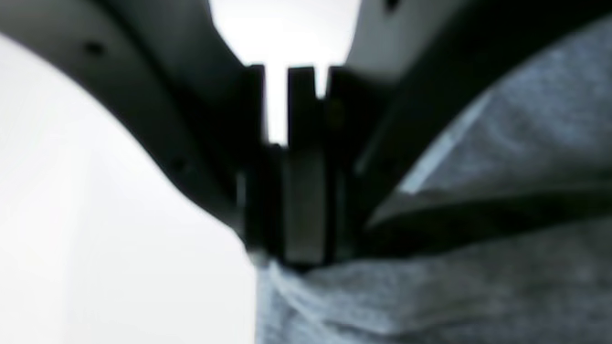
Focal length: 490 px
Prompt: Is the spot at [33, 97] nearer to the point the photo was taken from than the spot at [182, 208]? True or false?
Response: False.

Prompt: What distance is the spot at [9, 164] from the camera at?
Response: ~36.6 cm.

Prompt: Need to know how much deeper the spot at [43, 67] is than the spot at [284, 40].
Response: ~9.2 cm.

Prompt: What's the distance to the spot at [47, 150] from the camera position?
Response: ~34.1 cm.

